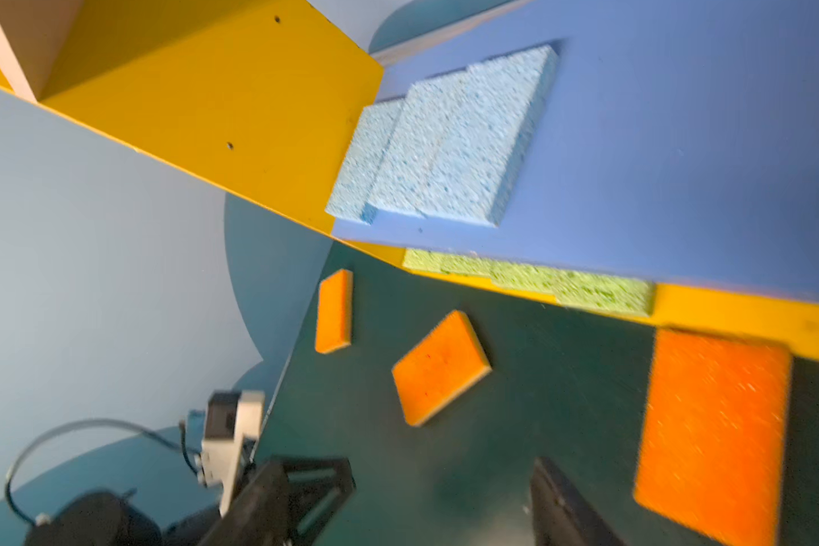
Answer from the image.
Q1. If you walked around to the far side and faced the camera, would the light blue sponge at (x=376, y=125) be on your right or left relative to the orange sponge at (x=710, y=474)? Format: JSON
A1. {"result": "right"}

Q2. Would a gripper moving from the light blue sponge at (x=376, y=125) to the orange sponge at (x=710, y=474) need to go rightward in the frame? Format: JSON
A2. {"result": "yes"}

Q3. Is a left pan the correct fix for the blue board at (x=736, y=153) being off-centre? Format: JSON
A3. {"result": "no"}

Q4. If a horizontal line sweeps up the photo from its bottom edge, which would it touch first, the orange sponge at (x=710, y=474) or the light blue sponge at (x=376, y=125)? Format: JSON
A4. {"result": "the orange sponge"}

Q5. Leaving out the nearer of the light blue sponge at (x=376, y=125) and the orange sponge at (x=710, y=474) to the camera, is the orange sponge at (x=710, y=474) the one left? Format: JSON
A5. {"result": "no"}

